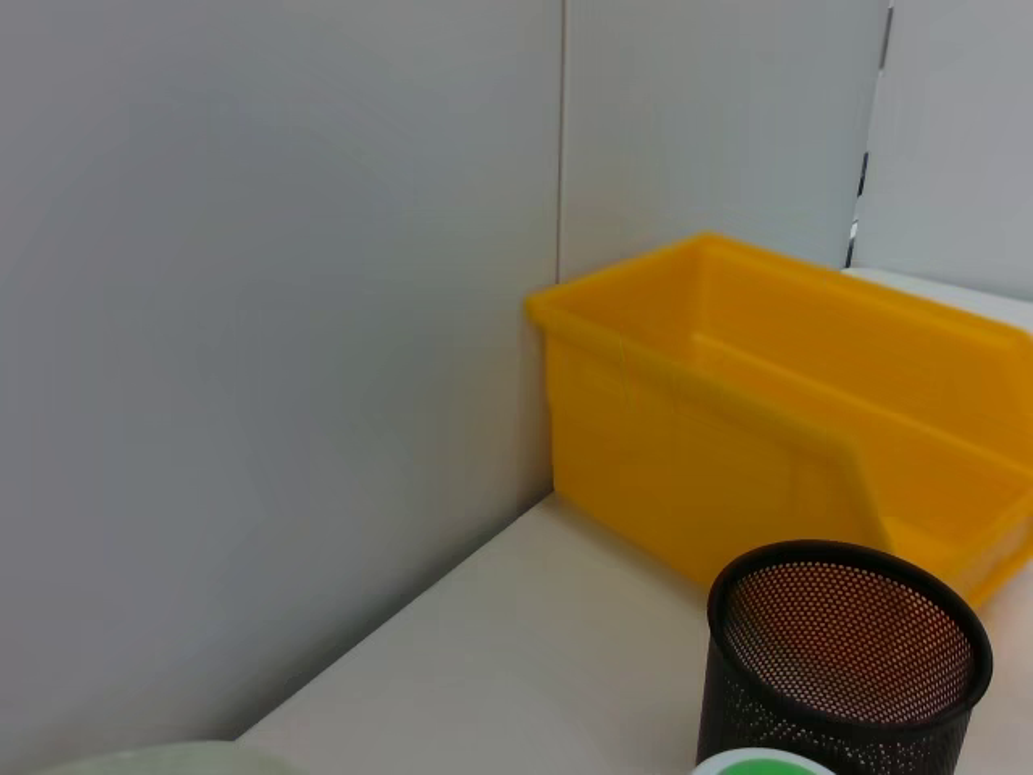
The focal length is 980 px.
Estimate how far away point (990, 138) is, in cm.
73.5
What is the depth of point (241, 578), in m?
0.394
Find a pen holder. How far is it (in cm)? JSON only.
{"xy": [848, 662], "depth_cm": 35.2}
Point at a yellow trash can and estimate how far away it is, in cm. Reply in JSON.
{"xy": [777, 438], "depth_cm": 39.4}
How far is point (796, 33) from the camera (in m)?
0.624
